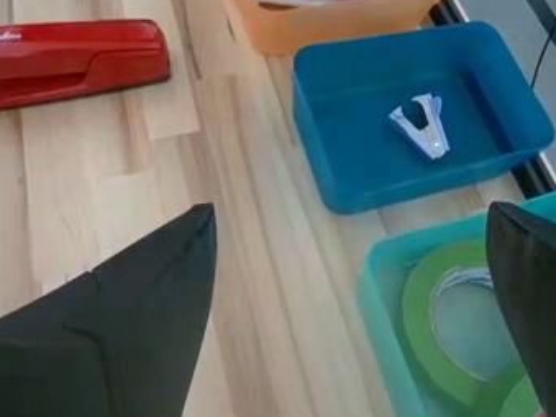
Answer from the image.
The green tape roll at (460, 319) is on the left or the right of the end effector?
right
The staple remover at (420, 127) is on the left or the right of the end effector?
right
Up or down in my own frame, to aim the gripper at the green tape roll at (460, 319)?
down
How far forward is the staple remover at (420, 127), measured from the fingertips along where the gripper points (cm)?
34.3
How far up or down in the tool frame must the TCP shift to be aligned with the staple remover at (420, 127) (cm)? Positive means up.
-10.1
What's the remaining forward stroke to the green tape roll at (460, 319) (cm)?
22.2
